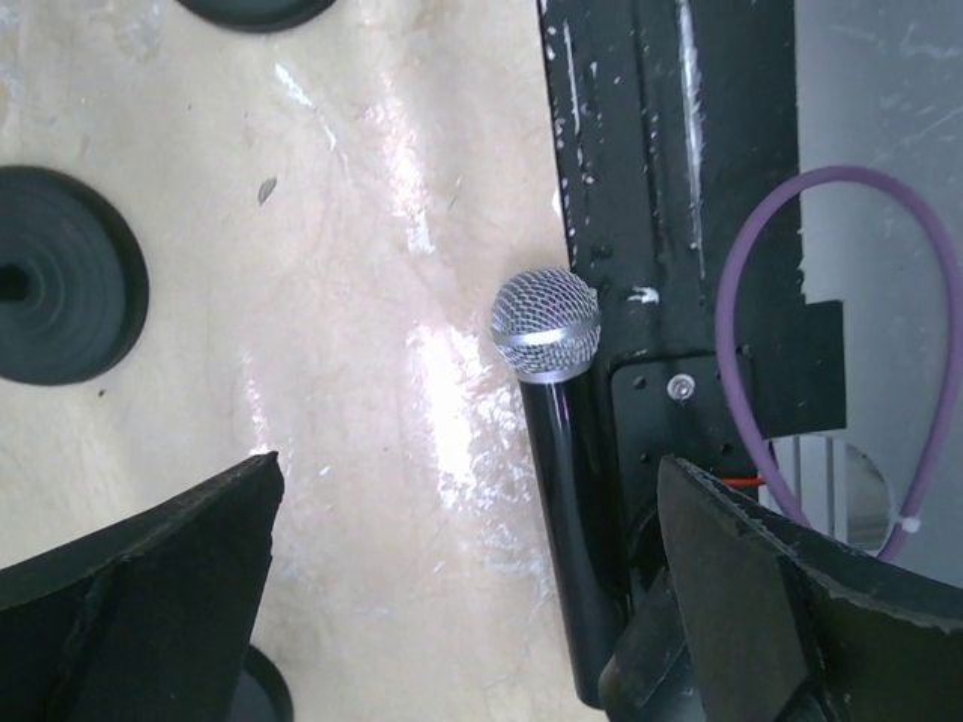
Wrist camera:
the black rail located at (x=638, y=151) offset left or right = 7.2 cm to the right
